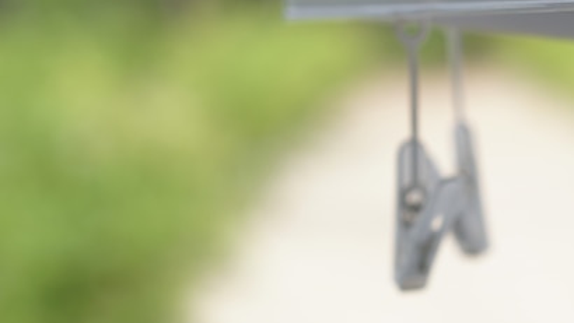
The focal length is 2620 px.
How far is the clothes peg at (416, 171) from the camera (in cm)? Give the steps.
Edges: (423, 23), (423, 287)
True span ~ 10.1 cm
Span in the image = 287 - 23 = 264 px
Distance from the camera = focal length * true span / span in the image = 2620 * 10.1 / 264 = 100.2 cm
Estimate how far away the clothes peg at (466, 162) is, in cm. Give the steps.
Edges: (446, 29), (476, 255)
True span ~ 9.3 cm
Span in the image = sqrt((476 - 446)**2 + (255 - 29)**2) = 228 px
Distance from the camera = focal length * true span / span in the image = 2620 * 9.3 / 228 = 106.9 cm
